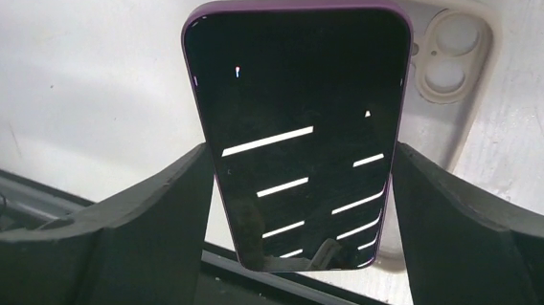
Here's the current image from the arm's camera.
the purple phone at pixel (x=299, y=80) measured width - 2.7 inches.
